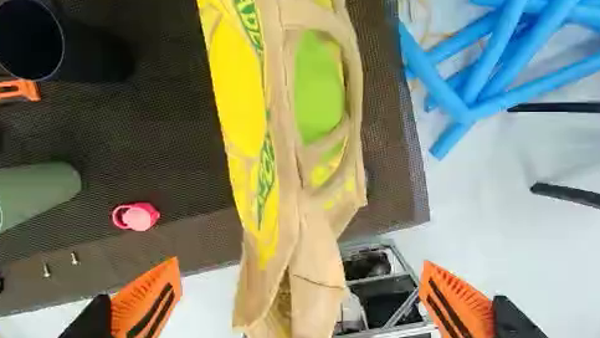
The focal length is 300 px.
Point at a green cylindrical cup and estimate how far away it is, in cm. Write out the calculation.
Pixel: (35, 198)
Edges: (6, 168), (16, 226)
Span in the image = √((16 - 6)² + (226 - 168)²) = 59 px
True span ≈ 8.3 cm
Depth = focal length × true span / span in the image = 300 × 8.3 / 59 = 42.2 cm
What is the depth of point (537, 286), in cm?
132.9
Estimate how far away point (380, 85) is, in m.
0.491
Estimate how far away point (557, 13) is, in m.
0.850
